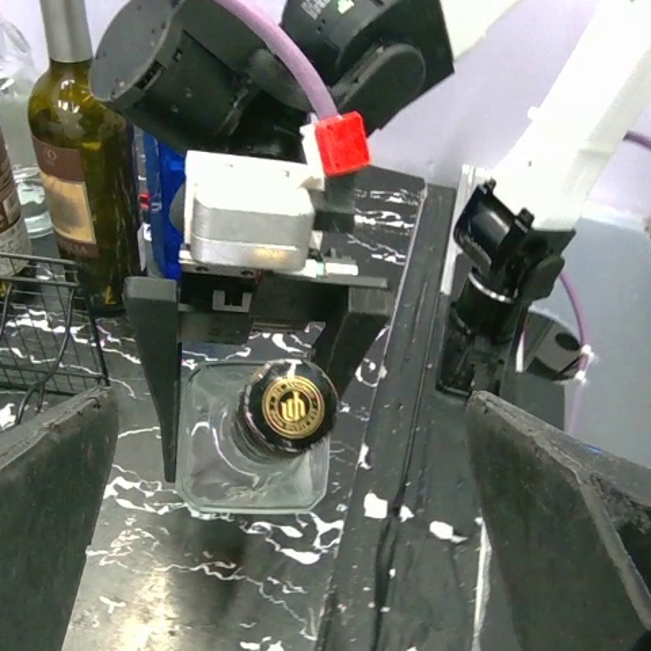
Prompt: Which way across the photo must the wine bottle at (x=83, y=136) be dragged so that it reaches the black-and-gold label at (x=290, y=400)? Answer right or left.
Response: right

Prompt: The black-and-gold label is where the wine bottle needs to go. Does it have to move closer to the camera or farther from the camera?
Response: closer

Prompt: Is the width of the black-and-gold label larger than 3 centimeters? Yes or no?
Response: No.

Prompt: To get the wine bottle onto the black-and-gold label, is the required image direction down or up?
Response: down

